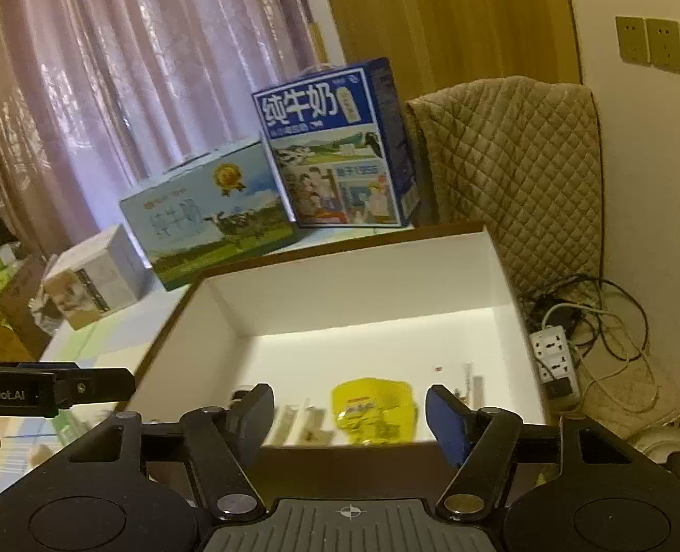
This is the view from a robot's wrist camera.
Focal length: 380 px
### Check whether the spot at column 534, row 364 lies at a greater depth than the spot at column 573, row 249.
nope

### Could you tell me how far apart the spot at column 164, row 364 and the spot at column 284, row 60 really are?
around 1307 mm

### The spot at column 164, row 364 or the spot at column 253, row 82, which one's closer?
the spot at column 164, row 364

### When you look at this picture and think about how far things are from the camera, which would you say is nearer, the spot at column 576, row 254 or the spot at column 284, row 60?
the spot at column 576, row 254

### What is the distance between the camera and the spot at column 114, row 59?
around 1215 mm

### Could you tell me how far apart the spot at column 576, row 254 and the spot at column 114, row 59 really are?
around 1759 mm

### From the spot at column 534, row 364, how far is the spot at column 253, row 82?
around 1493 mm

